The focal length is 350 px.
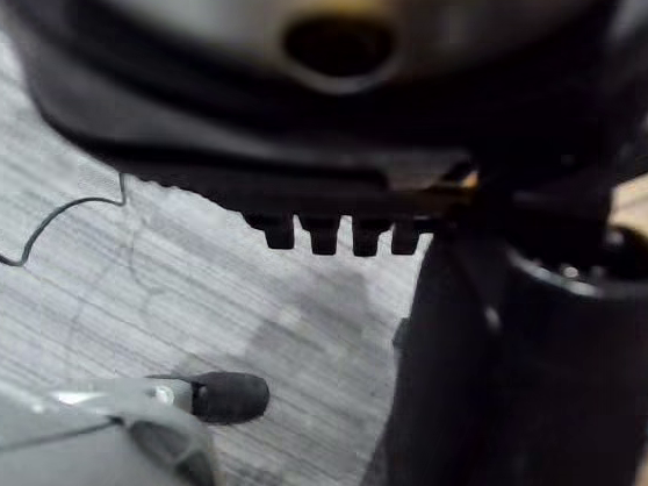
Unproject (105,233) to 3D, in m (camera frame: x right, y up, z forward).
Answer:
(-0.366, 0.014, 0.617)

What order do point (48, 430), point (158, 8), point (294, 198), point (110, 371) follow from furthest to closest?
point (110, 371)
point (48, 430)
point (294, 198)
point (158, 8)

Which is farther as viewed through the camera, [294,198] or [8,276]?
[8,276]

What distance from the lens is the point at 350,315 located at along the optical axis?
0.665m

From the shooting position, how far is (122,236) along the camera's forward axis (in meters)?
0.621

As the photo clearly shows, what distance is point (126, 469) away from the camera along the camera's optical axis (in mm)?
110

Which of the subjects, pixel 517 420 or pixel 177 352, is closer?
pixel 517 420

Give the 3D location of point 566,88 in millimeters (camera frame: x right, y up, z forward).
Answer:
(30, 19, 43)

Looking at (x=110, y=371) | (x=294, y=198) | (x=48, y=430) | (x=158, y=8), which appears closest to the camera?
(x=158, y=8)

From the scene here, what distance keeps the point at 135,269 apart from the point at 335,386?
0.405 meters

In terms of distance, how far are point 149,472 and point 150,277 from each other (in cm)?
55.3

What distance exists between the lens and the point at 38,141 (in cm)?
61.9

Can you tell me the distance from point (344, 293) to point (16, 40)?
0.643m

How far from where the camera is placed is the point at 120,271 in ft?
2.000

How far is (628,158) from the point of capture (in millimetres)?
51

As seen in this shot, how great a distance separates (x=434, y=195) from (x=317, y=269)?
61.5 centimetres

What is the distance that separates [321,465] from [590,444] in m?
0.665

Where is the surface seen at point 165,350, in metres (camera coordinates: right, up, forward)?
(-0.265, -0.182, 0.594)

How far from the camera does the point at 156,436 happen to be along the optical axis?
0.424 feet

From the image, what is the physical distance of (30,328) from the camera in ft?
1.884

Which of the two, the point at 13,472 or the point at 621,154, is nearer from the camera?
the point at 621,154

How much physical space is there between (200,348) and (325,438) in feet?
0.901

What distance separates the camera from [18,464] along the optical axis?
0.284ft
